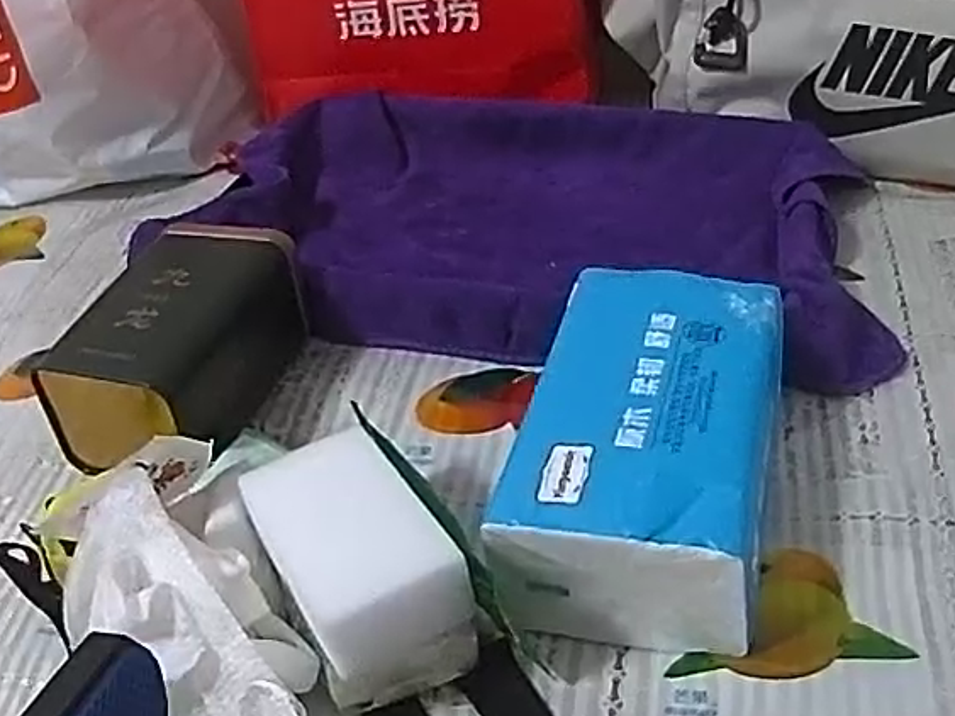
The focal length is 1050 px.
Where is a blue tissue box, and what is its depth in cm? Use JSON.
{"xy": [621, 520], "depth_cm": 33.4}
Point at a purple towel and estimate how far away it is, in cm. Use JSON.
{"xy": [441, 228], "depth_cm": 58.9}
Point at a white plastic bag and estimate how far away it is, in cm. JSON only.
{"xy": [56, 60], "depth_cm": 56.7}
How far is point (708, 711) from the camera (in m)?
0.333
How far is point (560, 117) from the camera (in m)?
0.642
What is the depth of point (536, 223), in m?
0.592
